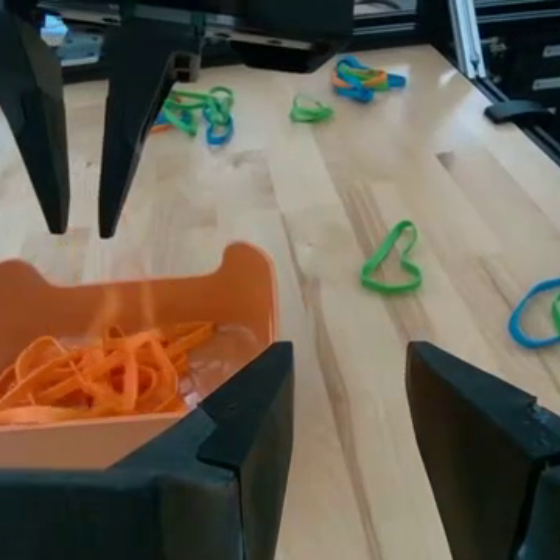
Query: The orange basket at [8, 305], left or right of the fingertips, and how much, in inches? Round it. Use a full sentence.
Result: The lateral move that lines the hand up with the orange basket is 6 in left.
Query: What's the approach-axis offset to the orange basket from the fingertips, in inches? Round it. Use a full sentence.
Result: In the pointing direction, the distance still to close between the jaws and the orange basket is 6 in.
